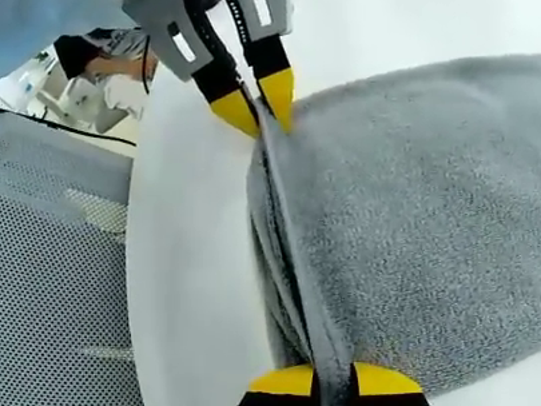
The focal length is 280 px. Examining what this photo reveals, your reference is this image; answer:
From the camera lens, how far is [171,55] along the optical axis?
0.461ft

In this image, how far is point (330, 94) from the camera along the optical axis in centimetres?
17.9

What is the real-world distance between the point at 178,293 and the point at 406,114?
0.179m

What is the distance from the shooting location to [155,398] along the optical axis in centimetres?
14.3

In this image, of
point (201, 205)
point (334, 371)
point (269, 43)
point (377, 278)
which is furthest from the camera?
point (201, 205)

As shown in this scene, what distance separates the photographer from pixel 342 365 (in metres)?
0.101

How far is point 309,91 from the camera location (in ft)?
0.648

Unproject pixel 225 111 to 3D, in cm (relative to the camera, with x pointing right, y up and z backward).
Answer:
(-2.9, 5.6, -16.6)

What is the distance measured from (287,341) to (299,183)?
0.083 meters

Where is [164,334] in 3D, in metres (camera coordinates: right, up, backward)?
(-0.071, -0.080, -0.159)

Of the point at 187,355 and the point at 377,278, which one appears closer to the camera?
the point at 377,278

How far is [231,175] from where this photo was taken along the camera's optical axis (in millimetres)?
188

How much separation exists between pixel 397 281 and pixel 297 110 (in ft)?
0.414

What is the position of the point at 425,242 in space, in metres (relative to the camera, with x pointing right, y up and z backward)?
(0.071, -0.017, -0.116)

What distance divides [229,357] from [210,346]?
1.4 cm

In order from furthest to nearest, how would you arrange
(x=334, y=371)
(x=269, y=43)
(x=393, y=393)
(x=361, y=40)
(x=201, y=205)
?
(x=361, y=40)
(x=201, y=205)
(x=269, y=43)
(x=334, y=371)
(x=393, y=393)

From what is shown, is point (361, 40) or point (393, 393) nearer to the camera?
point (393, 393)

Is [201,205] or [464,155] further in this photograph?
[201,205]

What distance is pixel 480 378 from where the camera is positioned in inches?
3.25

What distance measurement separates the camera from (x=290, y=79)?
0.516ft

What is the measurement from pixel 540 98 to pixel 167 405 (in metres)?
0.328

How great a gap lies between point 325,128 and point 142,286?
6.39 inches

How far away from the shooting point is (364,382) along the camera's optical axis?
80mm
